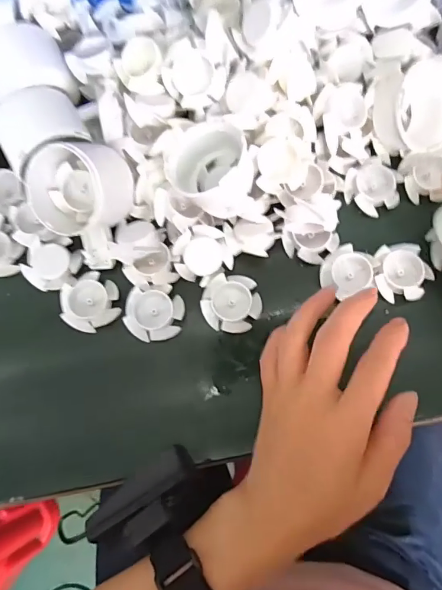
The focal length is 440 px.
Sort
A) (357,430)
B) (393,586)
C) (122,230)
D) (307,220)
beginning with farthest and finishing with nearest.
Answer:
(393,586) > (122,230) > (307,220) > (357,430)

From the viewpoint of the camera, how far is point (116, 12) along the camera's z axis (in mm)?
331

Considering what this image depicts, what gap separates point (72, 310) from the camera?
0.31 m

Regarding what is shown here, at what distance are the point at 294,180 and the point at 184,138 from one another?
3.20 inches

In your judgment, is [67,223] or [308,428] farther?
[67,223]

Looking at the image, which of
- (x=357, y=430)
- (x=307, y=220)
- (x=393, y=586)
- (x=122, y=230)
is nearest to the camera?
(x=357, y=430)

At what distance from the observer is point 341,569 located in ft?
1.35

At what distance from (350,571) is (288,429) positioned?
0.26 metres

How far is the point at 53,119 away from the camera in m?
0.31

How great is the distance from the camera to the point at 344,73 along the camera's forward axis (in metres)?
0.32

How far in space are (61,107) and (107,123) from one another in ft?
0.14

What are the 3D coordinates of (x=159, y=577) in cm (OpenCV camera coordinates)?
(-3.4, 15.9, 24.2)

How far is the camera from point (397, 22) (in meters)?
0.32

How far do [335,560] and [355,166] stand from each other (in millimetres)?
367

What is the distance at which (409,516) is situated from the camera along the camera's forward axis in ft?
1.47

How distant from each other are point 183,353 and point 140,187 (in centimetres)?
12.6

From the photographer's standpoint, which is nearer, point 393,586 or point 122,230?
point 122,230

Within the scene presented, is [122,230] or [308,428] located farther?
[122,230]

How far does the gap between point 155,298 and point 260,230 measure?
0.292 ft

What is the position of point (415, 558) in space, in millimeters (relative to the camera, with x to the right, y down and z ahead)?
(194, 263, 430)

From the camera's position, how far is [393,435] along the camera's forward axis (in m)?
0.25

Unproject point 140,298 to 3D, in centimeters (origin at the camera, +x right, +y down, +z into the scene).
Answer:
(-5.6, 0.2, 30.6)

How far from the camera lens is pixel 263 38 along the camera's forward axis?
283mm
